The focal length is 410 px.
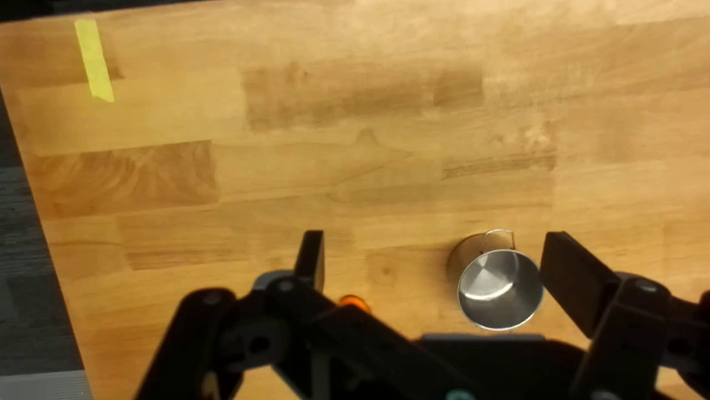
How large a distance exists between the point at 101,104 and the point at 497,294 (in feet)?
1.70

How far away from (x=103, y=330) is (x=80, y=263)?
95mm

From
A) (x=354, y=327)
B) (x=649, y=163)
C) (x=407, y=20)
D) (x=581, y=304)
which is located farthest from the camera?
(x=649, y=163)

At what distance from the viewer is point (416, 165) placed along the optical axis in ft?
1.55

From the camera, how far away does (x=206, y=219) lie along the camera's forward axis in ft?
1.63

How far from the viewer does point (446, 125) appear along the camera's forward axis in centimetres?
46.2

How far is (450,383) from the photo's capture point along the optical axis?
0.07m

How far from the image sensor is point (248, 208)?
49.1 cm

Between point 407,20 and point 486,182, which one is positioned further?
point 486,182

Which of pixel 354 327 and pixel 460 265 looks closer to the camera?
pixel 354 327

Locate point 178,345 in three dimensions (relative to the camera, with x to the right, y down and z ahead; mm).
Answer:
(-39, 32, 90)

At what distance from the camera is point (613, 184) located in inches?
18.63

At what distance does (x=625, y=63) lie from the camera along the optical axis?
1.449ft

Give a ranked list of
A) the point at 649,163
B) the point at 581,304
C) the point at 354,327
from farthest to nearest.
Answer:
the point at 649,163 → the point at 581,304 → the point at 354,327

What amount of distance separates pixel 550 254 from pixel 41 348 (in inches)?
73.40

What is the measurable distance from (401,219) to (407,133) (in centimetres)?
10.3

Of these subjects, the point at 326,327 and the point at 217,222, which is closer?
the point at 326,327

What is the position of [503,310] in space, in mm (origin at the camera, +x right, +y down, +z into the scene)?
(173, 127, 478)

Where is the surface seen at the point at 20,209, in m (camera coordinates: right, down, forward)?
(-1.104, 0.024, 1.341)

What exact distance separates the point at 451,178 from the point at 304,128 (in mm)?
181

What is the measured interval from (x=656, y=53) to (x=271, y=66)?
417mm

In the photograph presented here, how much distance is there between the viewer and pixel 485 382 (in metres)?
0.08

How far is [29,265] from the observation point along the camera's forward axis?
4.562 feet
